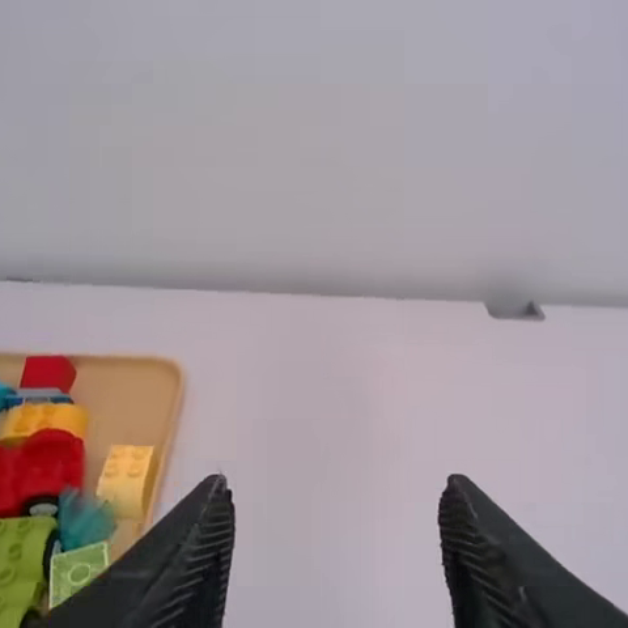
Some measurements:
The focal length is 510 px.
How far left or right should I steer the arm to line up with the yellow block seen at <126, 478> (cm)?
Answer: 14.6 cm to the left
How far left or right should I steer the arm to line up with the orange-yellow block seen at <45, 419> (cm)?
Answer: 22.1 cm to the left
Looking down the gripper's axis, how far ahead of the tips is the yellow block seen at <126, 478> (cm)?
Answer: 20.4 cm
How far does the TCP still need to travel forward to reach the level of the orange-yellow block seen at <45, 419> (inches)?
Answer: 9.7 in
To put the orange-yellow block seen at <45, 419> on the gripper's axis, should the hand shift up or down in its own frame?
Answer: down
